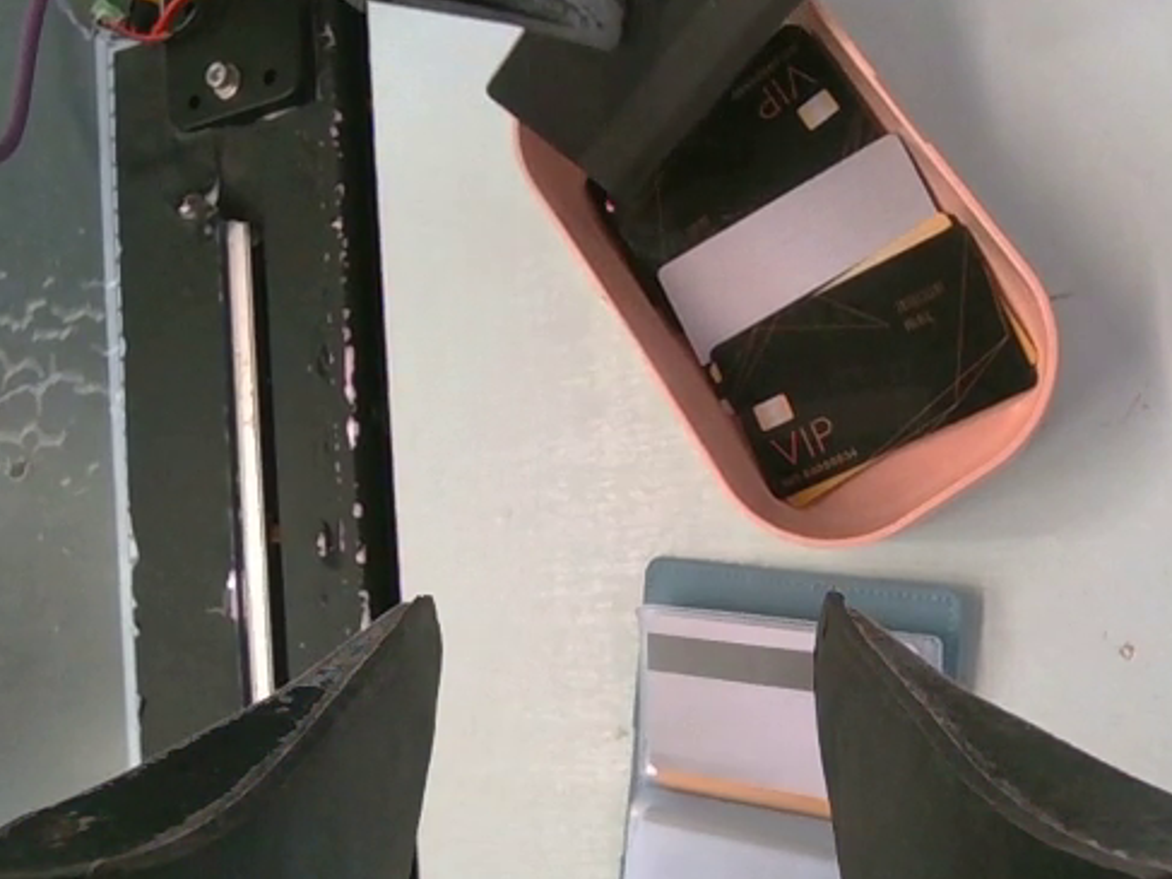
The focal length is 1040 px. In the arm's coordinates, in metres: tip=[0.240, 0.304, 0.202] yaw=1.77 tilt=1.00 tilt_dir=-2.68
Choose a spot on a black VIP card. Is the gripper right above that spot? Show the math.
Black VIP card: pixel (884, 357)
Where the gripper would land: (856, 592)
Error right in the picture ≈ 0.011 m
Error up in the picture ≈ 0.071 m
Picture right, in the arm's axes = (cos(yaw), sin(yaw)) = (cos(1.77), sin(1.77)) = (-0.198, 0.980)
Picture up, in the arm's axes = (-sin(yaw), cos(yaw)) = (-0.980, -0.198)
Move = error right × picture right + error up × picture up = 0.011 × (-0.198, 0.980) + 0.071 × (-0.980, -0.198) = (-0.072, -0.003) m
Goal = tip + move = (0.240, 0.304) + (-0.072, -0.003) = (0.168, 0.301) m
Length of the move = √((-0.072)² + (-0.003)²) = 0.072 m
Lined up (within 0.02 m)? 0.072 ≥ 0.02, so no
